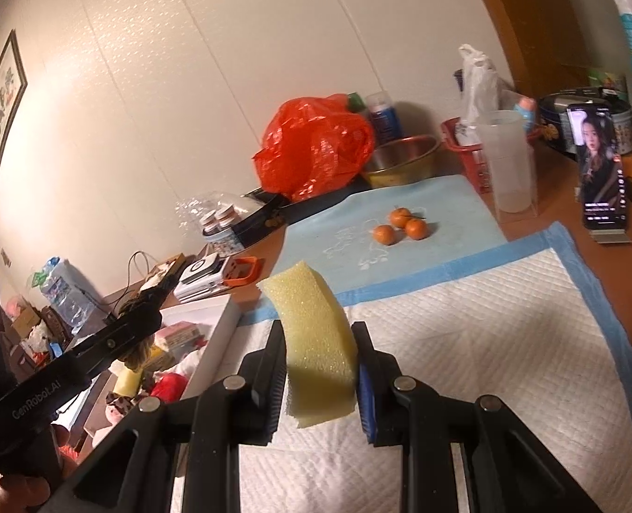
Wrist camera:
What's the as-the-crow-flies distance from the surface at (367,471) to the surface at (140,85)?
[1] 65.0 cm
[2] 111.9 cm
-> 2
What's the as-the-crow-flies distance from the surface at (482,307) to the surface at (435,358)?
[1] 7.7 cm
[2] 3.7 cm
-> 1
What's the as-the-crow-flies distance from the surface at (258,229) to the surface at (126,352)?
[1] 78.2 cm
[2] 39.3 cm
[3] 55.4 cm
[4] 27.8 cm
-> 3
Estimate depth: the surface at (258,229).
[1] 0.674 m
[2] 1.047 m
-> 1
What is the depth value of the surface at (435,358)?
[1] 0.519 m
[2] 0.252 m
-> 2
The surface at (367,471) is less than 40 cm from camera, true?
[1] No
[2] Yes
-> 2
